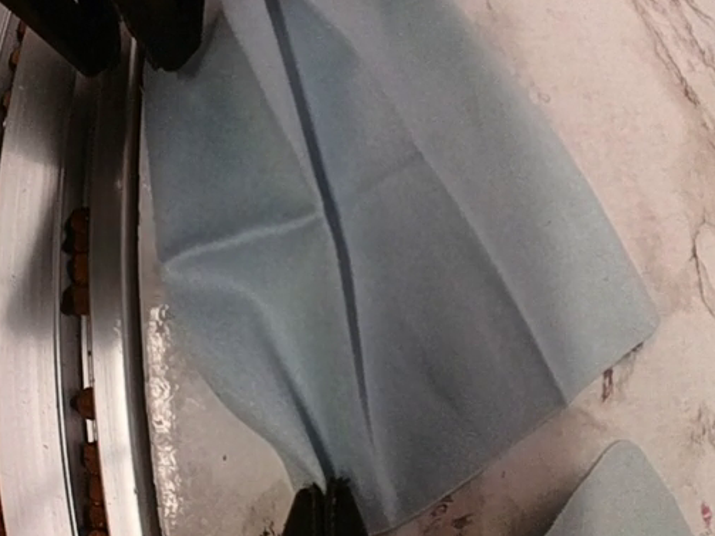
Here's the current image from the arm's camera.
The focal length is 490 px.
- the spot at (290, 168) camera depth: 11 cm.
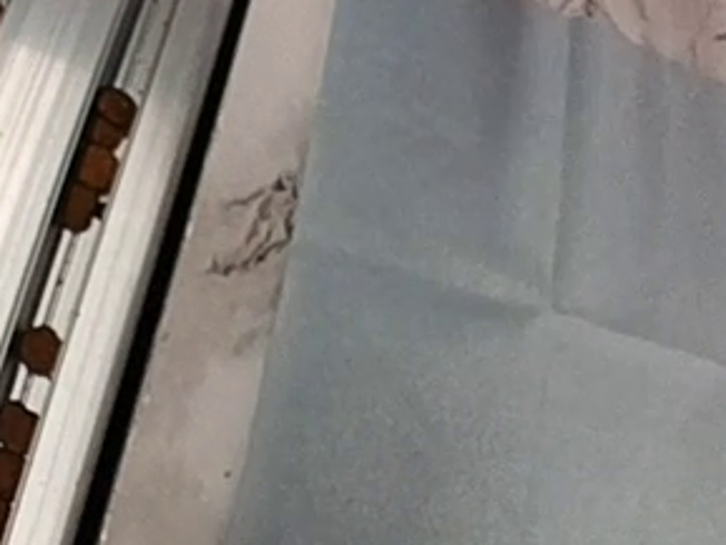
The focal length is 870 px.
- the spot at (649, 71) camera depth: 19 cm.
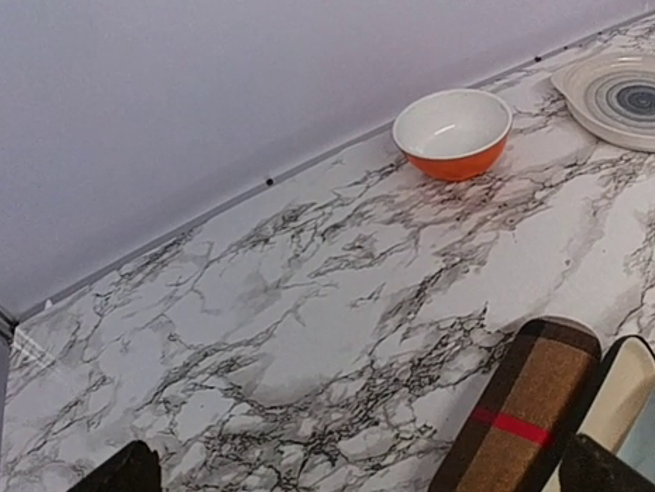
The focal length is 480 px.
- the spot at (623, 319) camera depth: 30 cm.
